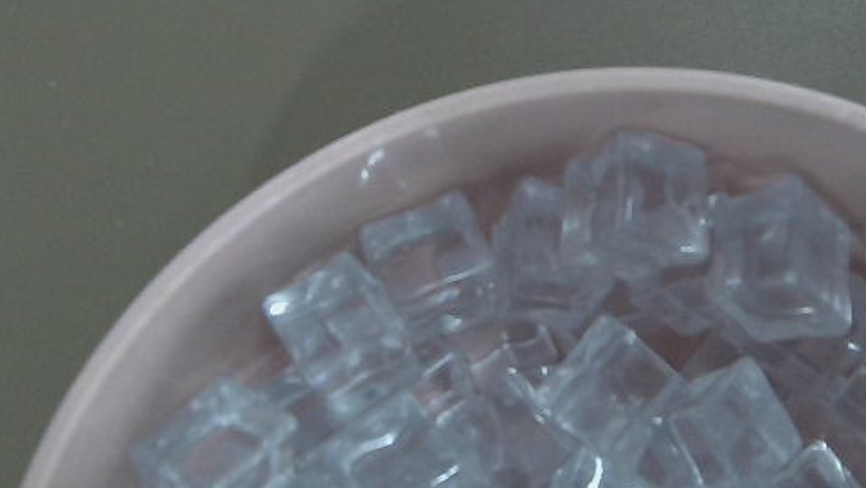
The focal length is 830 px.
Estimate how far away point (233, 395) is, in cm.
15.8
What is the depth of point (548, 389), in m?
0.172
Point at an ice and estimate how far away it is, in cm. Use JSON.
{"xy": [778, 271], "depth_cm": 16.2}
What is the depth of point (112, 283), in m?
0.227
